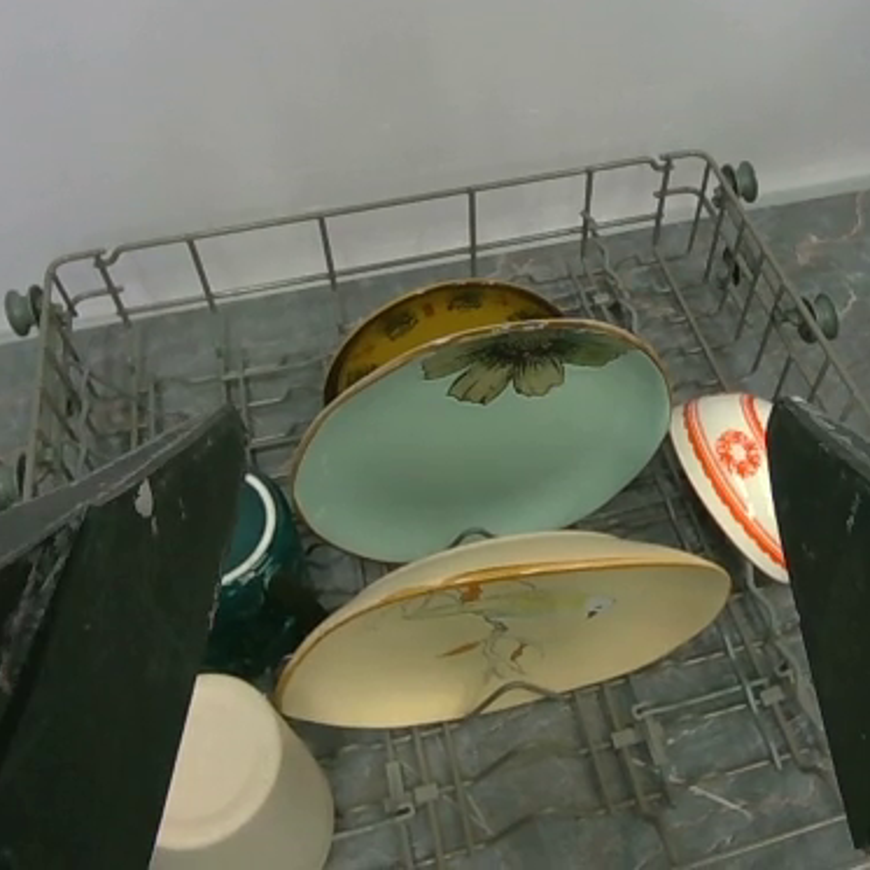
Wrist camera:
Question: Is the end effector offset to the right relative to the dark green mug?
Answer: yes

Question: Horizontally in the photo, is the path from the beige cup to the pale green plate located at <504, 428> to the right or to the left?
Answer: right

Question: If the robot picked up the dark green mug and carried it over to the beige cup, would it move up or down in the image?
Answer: down

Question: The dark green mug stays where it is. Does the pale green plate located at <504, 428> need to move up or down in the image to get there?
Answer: down

